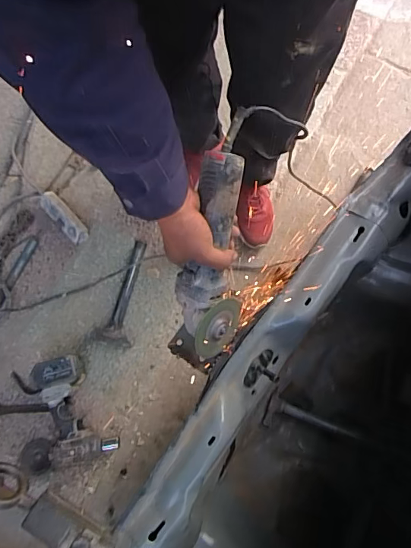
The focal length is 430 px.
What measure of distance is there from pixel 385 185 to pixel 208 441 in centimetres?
48.8

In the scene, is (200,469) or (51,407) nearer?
(200,469)

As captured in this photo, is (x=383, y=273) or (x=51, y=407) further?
(x=51, y=407)

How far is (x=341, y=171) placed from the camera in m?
1.258

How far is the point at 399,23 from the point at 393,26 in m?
0.031

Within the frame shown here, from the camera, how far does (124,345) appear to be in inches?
45.68

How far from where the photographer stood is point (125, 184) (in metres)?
0.465

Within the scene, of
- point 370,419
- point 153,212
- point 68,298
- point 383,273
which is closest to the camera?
point 153,212

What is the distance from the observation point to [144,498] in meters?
0.612

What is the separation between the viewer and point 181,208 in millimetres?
548

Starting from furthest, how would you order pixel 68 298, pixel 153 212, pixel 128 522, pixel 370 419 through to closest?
pixel 68 298
pixel 370 419
pixel 128 522
pixel 153 212

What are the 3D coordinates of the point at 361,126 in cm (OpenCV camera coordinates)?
(47.3, -44.7, 128.7)

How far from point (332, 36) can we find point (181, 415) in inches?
35.23

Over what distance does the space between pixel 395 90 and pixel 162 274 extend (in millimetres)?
927

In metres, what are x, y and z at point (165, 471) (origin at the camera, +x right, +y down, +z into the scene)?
(-0.058, 0.286, 0.623)

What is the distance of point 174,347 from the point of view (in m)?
0.699

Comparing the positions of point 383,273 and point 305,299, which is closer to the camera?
point 305,299

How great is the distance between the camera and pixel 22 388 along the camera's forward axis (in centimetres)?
116.1

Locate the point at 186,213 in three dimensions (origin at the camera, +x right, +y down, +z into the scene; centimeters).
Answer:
(-2.4, -7.8, 55.2)

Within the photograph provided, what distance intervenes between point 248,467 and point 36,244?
832mm

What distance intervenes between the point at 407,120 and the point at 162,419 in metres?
1.137

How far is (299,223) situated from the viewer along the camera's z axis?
123.4 centimetres

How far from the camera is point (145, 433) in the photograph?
1.108 meters
